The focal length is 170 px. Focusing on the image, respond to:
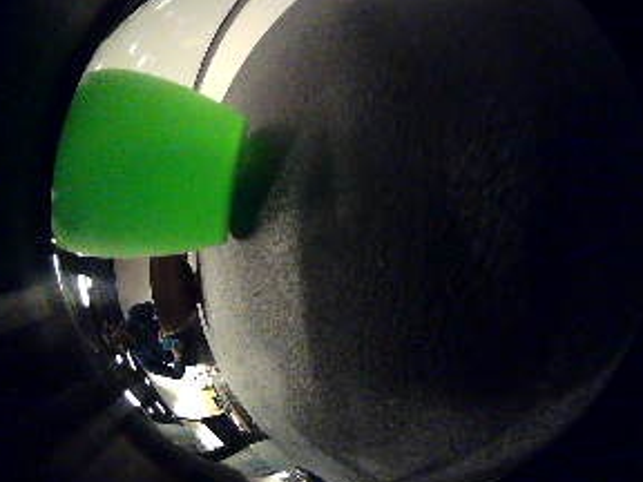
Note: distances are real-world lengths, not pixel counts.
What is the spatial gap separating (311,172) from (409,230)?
29 mm

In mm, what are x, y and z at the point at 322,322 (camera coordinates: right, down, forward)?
(0, 20, 40)

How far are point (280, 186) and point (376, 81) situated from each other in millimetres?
41

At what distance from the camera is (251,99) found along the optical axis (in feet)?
0.33

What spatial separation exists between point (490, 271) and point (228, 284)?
0.383 feet

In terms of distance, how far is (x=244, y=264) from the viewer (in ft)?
0.25

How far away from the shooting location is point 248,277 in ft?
0.24

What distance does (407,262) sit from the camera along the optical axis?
25 millimetres

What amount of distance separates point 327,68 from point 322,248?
6.0 cm

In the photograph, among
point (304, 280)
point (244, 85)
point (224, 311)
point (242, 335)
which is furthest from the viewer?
point (244, 85)

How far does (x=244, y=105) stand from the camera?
111 millimetres

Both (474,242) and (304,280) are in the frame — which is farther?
(304,280)

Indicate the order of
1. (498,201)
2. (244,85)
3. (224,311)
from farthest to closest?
(244,85) > (224,311) > (498,201)

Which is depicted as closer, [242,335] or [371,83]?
[371,83]

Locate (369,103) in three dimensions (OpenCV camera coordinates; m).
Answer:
(0.010, -0.030, 0.029)

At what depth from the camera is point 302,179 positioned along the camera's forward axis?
45 millimetres

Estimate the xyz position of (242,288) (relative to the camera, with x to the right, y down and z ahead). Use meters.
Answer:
(-0.038, 0.024, 0.080)

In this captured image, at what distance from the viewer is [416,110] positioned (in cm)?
2.2

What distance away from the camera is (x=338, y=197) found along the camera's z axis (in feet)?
0.12

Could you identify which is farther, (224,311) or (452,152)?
(224,311)

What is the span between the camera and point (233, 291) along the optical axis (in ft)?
0.30

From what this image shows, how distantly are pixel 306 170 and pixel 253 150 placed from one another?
32mm
